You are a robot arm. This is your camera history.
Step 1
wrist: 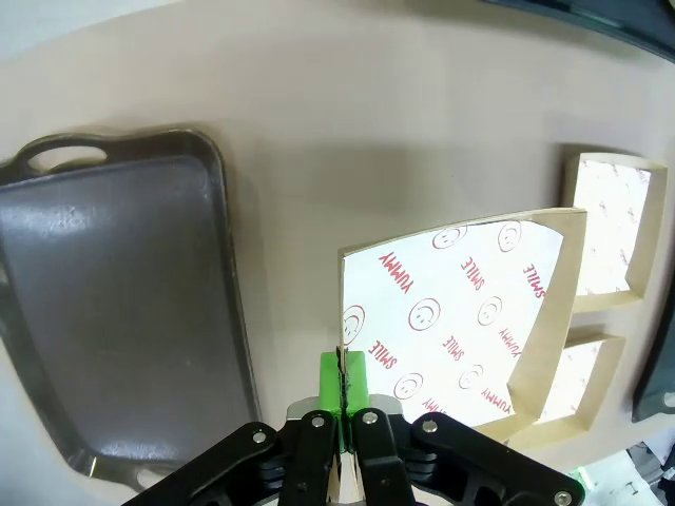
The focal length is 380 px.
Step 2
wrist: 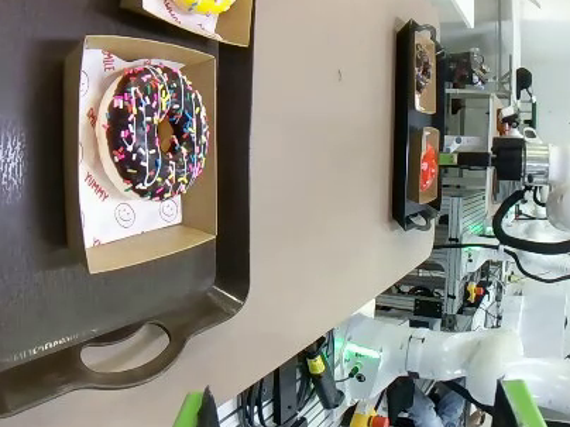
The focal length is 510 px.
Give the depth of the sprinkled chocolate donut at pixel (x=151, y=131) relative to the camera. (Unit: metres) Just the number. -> 0.33
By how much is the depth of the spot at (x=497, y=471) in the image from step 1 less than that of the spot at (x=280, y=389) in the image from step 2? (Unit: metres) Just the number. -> 0.80
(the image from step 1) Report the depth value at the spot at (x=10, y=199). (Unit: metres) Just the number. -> 0.26
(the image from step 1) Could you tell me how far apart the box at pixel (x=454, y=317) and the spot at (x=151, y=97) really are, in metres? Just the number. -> 0.26
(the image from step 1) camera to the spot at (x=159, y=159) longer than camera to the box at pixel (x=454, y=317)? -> Yes
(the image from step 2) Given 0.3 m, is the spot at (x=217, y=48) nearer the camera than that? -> No
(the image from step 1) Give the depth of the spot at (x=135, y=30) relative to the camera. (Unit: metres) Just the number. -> 0.23
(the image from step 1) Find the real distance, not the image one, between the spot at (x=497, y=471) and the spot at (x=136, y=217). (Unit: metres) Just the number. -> 0.30
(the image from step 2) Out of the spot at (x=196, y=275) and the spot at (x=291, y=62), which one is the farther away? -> spot at (x=291, y=62)
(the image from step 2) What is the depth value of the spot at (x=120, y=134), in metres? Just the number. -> 0.31
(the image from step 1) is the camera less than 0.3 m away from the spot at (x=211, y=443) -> No
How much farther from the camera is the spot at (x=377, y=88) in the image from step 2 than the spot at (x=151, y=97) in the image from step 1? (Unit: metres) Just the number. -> 0.54
